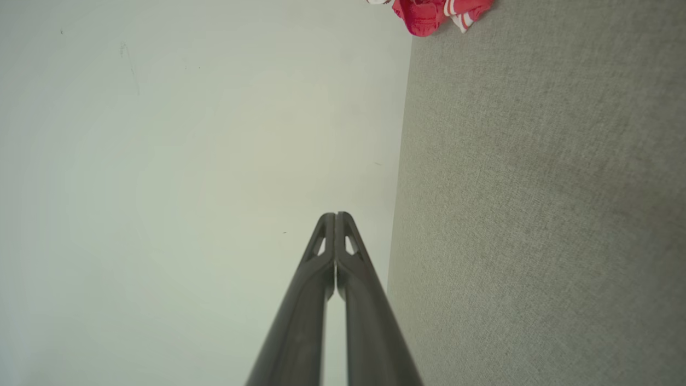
(1) is the garment at column 434, row 10 closer than 0.37 metres to the camera
Reply YES or NO.
Solution: YES
(2) how far between the spot at column 104, row 217 and the garment at column 434, row 10
Measure in meters. Leave out the unit.
Solution: 0.750
(3) Please estimate how far the spot at column 581, row 339 lies from the spot at column 557, row 91. Measure in meters. Leave out the unit.
Solution: 0.136
(4) How far into the scene is the spot at column 635, row 315, counting from the camera? Measure in meters. Leave out the unit.
Solution: 0.106
(5) Out of the spot at column 104, row 217 and the spot at column 578, row 259, which one is the farther away?
Solution: spot at column 104, row 217
(6) Pick the farther one: the spot at column 430, row 336 or the spot at column 581, row 339.
Solution: spot at column 430, row 336
